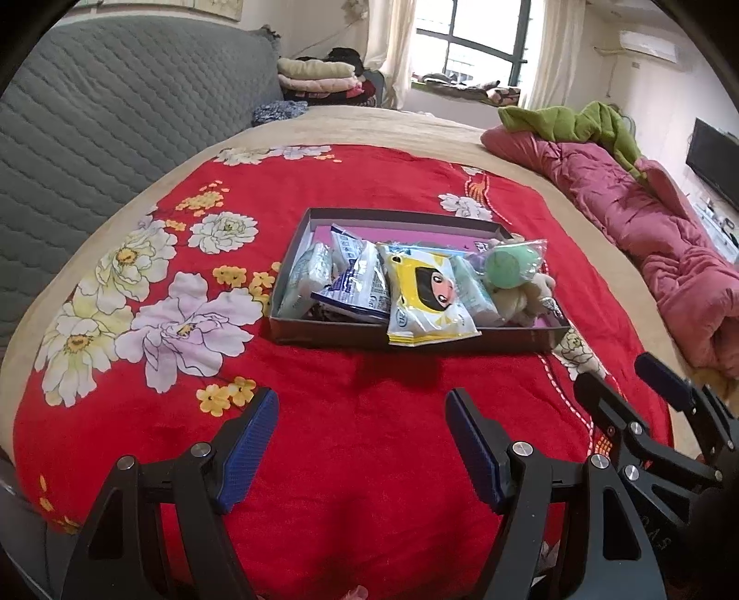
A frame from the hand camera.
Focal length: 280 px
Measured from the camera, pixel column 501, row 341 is 25.1 cm away.
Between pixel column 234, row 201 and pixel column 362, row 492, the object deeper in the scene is pixel column 234, row 201.
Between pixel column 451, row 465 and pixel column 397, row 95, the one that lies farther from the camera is pixel column 397, row 95.
